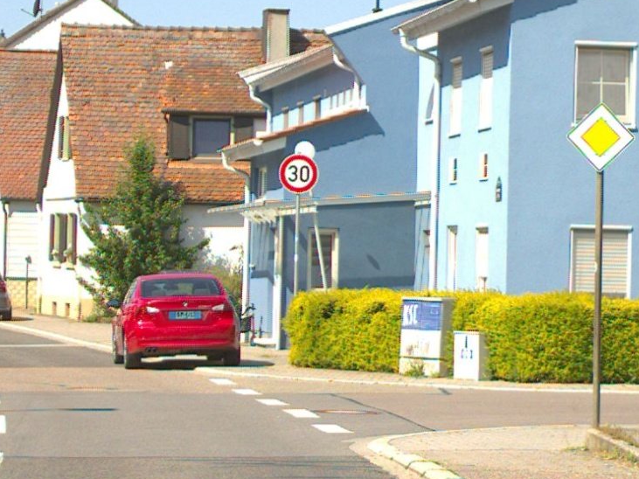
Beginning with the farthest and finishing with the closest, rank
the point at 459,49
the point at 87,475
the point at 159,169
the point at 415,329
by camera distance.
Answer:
the point at 159,169, the point at 459,49, the point at 415,329, the point at 87,475

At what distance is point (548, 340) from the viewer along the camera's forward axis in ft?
133

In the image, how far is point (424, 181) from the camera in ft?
183

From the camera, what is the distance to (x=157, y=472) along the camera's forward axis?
2198 cm

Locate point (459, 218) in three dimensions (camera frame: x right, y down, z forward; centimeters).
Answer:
(238, -34, 5082)

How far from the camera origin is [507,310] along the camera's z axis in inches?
1627

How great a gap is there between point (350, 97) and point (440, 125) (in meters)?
5.30

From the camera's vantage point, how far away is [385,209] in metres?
55.6

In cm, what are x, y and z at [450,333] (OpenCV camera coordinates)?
(183, 131, 4198)

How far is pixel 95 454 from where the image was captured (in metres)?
24.4

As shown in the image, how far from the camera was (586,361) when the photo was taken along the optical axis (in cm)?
4035

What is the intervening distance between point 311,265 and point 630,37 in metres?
11.5

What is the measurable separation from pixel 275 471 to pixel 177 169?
5407 centimetres

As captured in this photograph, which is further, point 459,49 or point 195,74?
point 195,74

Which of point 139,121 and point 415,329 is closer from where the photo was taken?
point 415,329

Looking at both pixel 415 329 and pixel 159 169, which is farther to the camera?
pixel 159 169

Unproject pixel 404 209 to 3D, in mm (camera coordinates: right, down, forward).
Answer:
(1571, -555, 55641)

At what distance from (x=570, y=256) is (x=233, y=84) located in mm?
33683

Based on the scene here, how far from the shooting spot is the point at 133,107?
78447 millimetres

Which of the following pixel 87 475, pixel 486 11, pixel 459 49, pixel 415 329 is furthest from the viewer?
pixel 459 49

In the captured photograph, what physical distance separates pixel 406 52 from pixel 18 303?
22958 mm

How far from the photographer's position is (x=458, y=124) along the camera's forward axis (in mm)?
54416

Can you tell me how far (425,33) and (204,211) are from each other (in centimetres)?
2202
